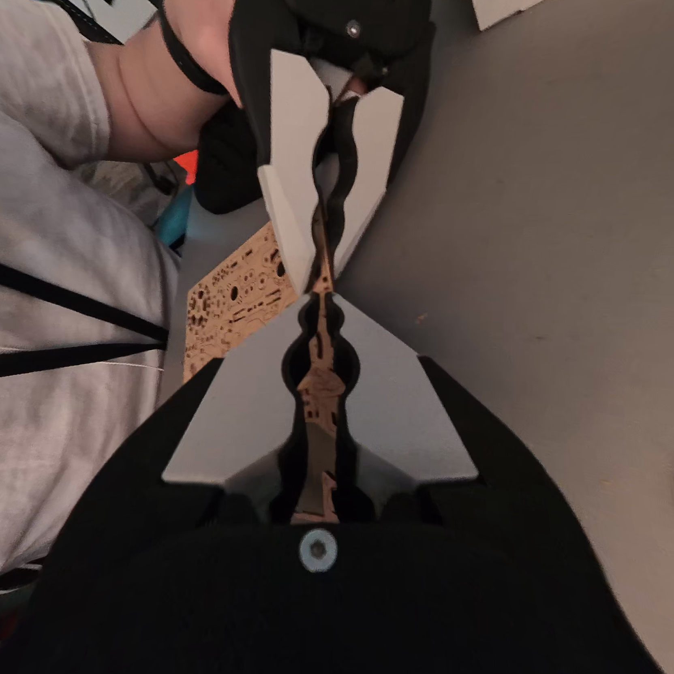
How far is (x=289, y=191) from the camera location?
0.140 meters

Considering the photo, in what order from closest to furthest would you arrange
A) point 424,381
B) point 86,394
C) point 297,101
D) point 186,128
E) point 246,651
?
1. point 246,651
2. point 424,381
3. point 297,101
4. point 86,394
5. point 186,128

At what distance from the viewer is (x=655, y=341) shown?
0.117m

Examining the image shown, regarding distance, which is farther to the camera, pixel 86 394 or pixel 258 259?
pixel 86 394

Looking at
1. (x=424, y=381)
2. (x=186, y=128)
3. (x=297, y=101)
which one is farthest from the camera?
(x=186, y=128)

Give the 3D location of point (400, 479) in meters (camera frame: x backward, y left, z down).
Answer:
(-0.066, -0.012, 0.028)

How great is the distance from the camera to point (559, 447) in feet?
0.419

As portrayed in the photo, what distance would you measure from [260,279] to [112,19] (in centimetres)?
205.9

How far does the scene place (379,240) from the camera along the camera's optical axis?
188 millimetres

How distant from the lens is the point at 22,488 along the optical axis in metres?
0.218

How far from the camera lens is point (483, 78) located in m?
0.167

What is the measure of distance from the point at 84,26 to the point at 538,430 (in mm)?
2092

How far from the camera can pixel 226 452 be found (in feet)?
0.227

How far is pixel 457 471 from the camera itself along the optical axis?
0.222ft

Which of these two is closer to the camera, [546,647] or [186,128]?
[546,647]

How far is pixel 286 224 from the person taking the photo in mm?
148

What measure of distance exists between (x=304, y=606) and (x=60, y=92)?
0.410 meters

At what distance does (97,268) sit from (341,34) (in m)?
0.268

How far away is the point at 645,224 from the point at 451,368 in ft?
0.288

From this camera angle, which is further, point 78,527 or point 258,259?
point 258,259

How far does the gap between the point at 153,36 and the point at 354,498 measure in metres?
0.369

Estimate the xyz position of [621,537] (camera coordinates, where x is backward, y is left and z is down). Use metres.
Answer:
(-0.115, -0.093, 0.066)

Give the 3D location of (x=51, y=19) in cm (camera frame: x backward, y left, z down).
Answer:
(-25.1, 24.0, -26.7)
